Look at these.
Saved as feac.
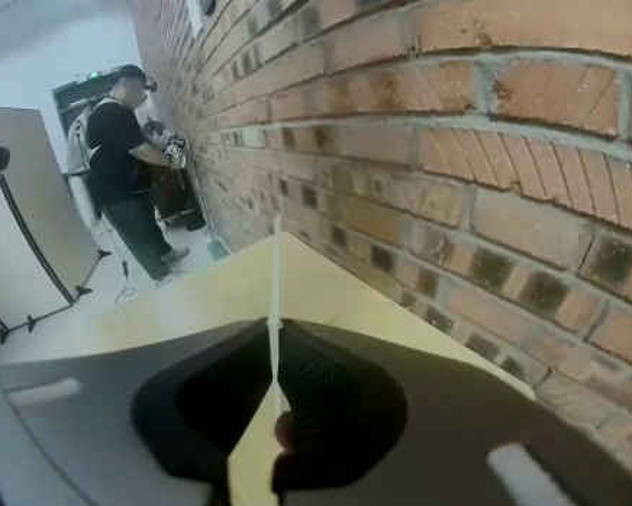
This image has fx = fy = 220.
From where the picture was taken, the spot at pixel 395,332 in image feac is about 34.0 centimeters away.
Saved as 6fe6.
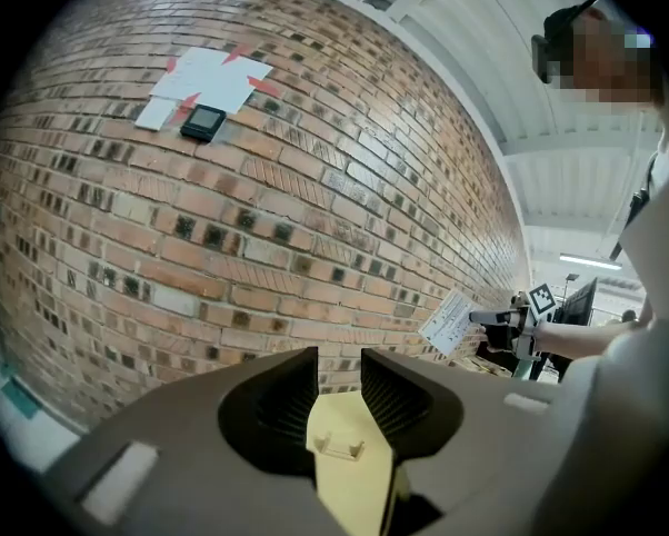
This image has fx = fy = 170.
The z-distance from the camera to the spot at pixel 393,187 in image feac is 27.3 centimeters.
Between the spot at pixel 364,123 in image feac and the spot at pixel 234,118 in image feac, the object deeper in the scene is the spot at pixel 234,118 in image feac.
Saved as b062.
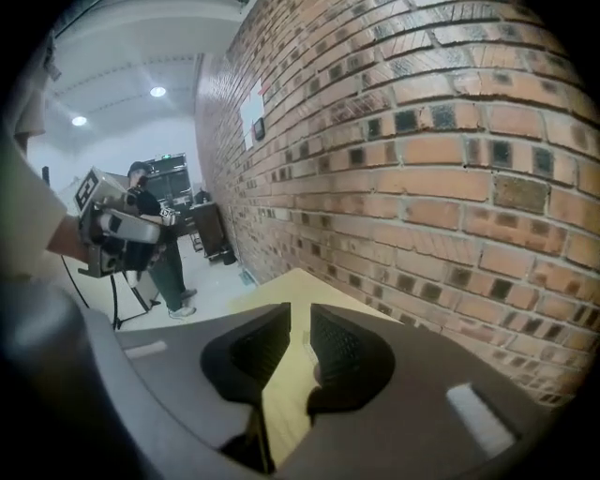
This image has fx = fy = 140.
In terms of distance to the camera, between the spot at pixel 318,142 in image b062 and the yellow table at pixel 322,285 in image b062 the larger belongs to the yellow table at pixel 322,285 in image b062.
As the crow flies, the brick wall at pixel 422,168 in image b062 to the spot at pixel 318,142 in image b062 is 28.4 centimeters.
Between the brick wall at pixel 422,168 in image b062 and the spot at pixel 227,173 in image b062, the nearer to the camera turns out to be the brick wall at pixel 422,168 in image b062.
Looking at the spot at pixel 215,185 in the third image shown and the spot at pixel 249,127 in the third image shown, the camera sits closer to the spot at pixel 249,127 in the third image shown.
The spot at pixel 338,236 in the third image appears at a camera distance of 43.0 centimeters.
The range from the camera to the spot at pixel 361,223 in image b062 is 35.4 centimeters.
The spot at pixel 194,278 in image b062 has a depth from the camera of 203.0 centimeters.
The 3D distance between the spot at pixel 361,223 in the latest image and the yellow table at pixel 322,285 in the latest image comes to 30.8 centimeters.
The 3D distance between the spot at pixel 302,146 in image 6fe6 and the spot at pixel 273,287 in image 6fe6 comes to 37.6 centimeters.
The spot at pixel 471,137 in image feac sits 17.1 centimeters from the camera.
